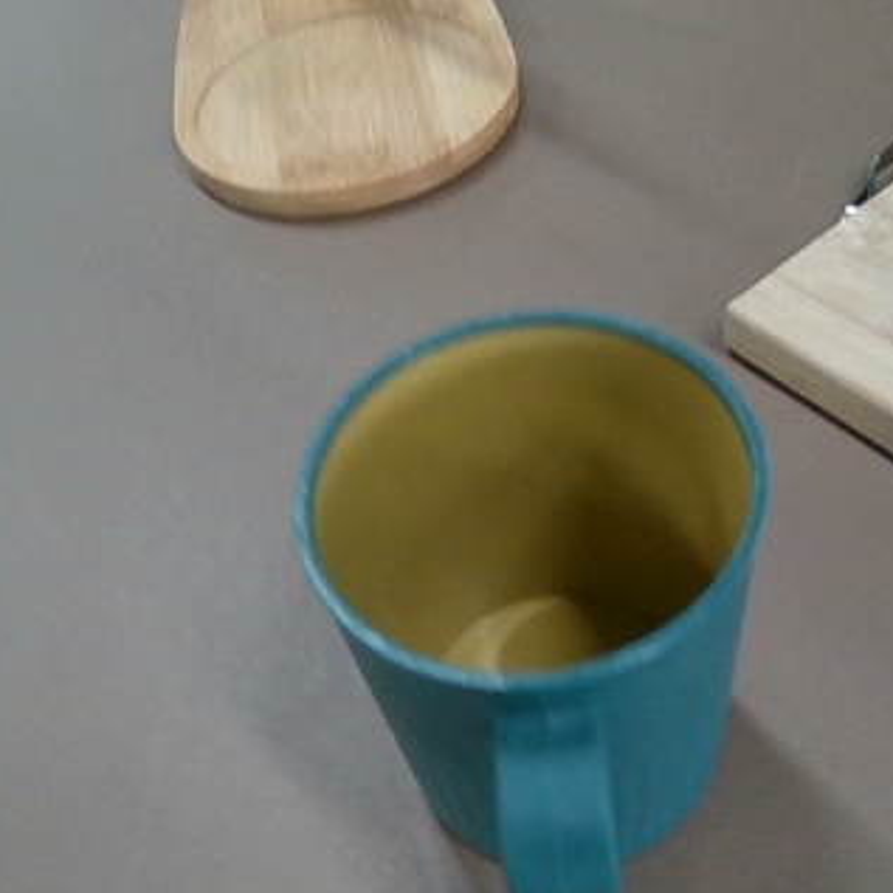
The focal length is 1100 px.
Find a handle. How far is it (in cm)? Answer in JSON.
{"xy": [553, 787], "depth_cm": 16.8}
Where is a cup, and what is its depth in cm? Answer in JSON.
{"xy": [528, 511], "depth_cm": 26.0}
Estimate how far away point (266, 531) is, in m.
0.315
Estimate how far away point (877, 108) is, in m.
0.401
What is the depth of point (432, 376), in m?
0.219
